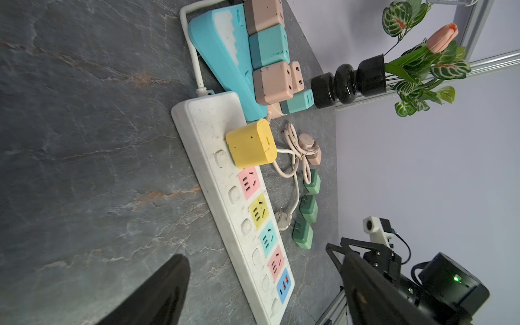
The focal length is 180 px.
Which word, right or left, makes 'the white power strip at 205,121 is not to the ___ of the gripper' true from the camera's view?
(a) left
(b) right
-> b
Pushing a blind up over this picture from the bottom, which disappears first: the yellow plug or the blue strip at 224,53?
(a) the yellow plug
(b) the blue strip
-> a
If a banner gradually covered the image from the top down, which of the blue strip at 224,53 or the yellow plug would be hidden first?
(a) the yellow plug
(b) the blue strip
-> b
